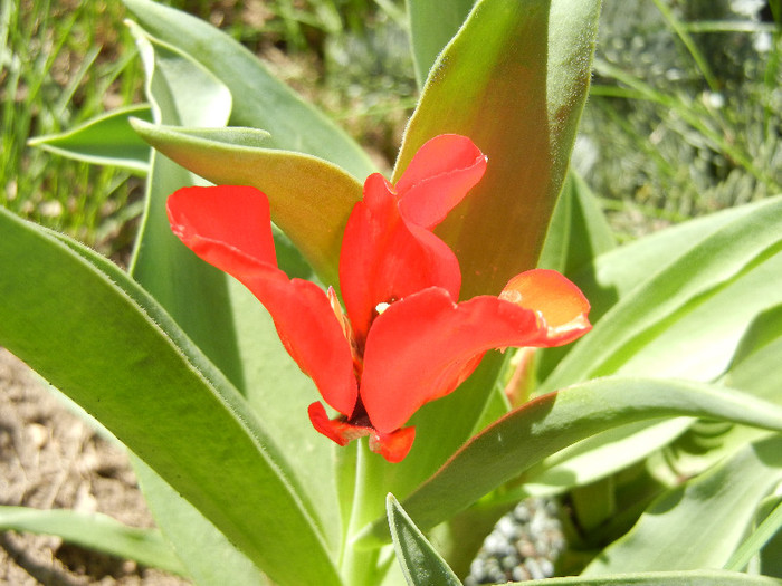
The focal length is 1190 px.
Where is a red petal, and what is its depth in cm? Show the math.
Pixel: (257, 269)
Edges: (194, 189), (355, 401)
Span in the image = sqrt((355 - 194)^2 + (401 - 189)^2) = 266 px
Actual span ≈ 5.1 cm
Distance from the camera = focal length * actual span / span in the image = 1190 * 5.1 / 266 = 22.8 cm
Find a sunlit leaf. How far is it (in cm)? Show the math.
Pixel: (275, 175)
Edges: (139, 122), (344, 227)
Span in the image = sqrt((344 - 139)^2 + (227 - 122)^2) = 230 px
Actual span ≈ 4.6 cm
Distance from the camera = focal length * actual span / span in the image = 1190 * 4.6 / 230 = 23.8 cm
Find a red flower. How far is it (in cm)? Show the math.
Pixel: (382, 296)
Edges: (174, 232), (583, 333)
Span in the image = sqrt((583 - 174)^2 + (333 - 232)^2) = 421 px
Actual span ≈ 8.2 cm
Distance from the camera = focal length * actual span / span in the image = 1190 * 8.2 / 421 = 23.2 cm
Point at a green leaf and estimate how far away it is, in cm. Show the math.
Pixel: (229, 299)
Edges: (135, 27), (332, 549)
Span in the image = sqrt((332 - 135)^2 + (549 - 27)^2) = 558 px
Actual span ≈ 14.3 cm
Distance from the camera = focal length * actual span / span in the image = 1190 * 14.3 / 558 = 30.5 cm
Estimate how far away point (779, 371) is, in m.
0.322
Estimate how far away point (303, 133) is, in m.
0.319
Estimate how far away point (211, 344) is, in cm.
30.1
